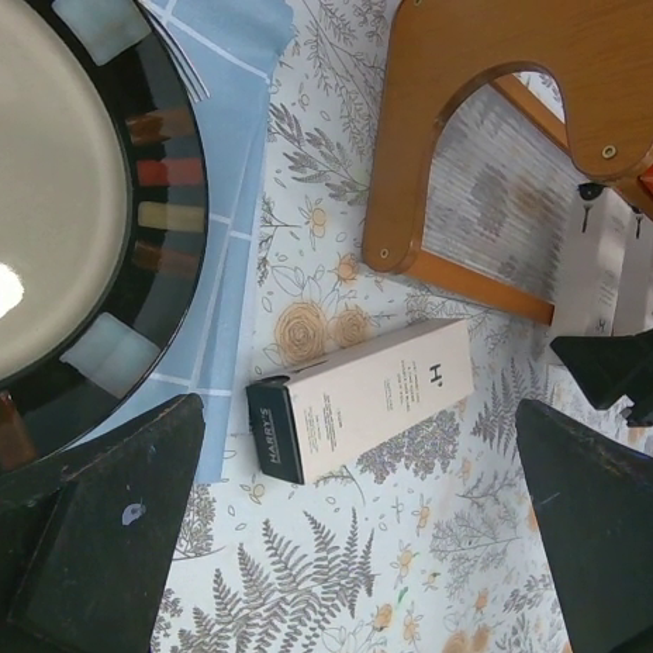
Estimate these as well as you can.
Would the white box at (591, 256) survive a crop that discards the left half of the image?
=> yes
If you cut the picture in two and binned the half with the white box at (591, 256), which half, right or left, did you bin?
=> right
